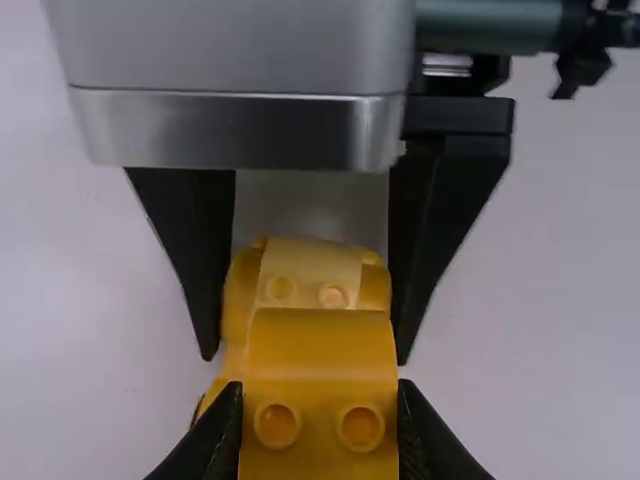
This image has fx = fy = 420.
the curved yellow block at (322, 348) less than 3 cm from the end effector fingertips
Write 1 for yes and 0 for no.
1
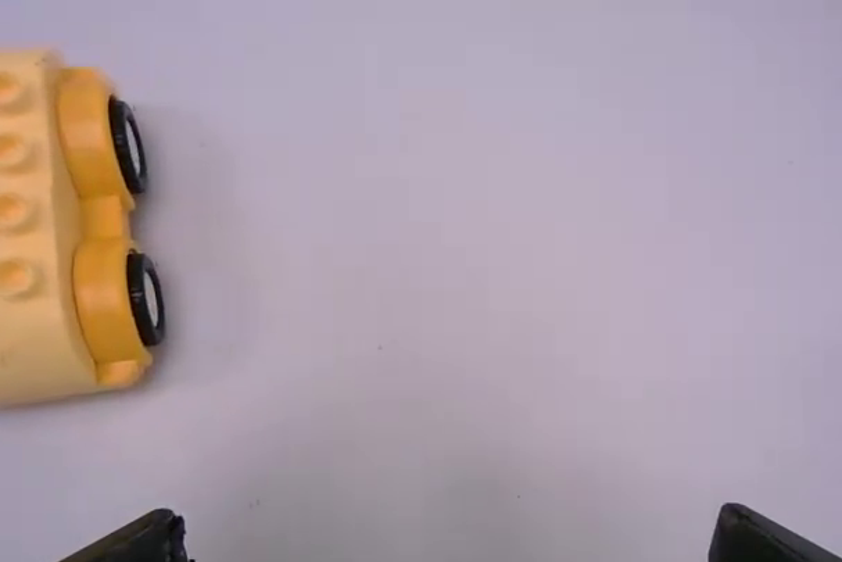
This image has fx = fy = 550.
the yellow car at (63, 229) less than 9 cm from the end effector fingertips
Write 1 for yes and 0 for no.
0
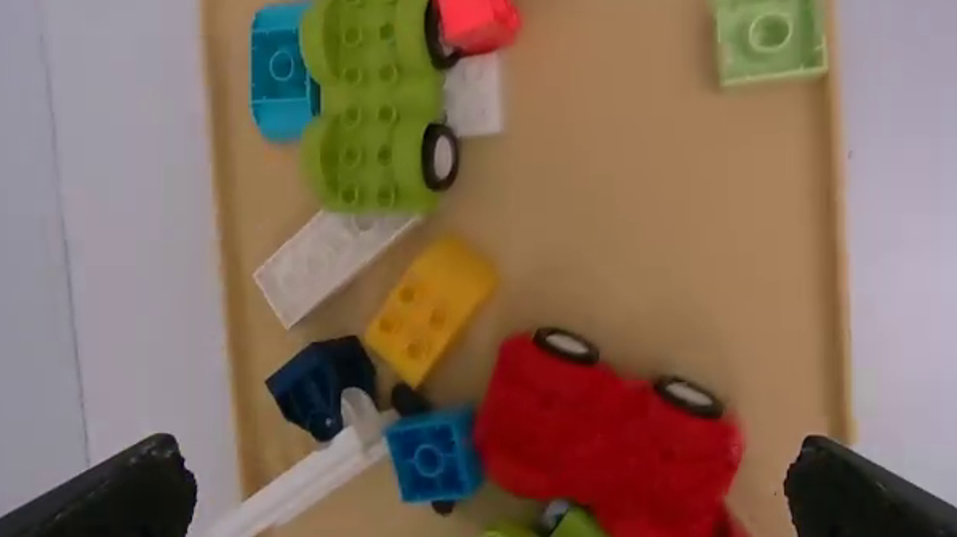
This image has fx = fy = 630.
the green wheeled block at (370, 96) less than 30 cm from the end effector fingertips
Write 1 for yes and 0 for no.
1
